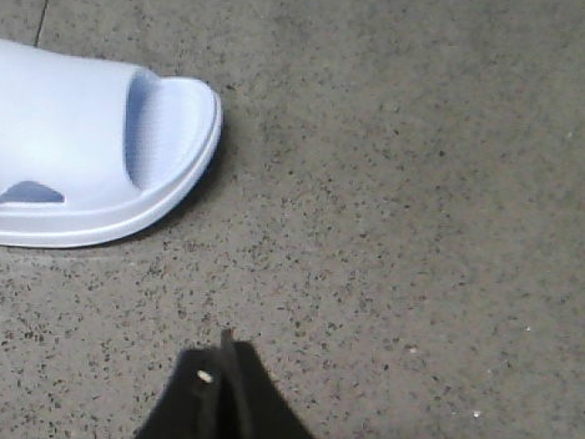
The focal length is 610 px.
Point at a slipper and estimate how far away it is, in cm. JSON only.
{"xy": [34, 147], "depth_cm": 28.3}
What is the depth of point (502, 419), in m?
0.252
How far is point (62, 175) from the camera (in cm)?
28.4
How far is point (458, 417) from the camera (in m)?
0.253
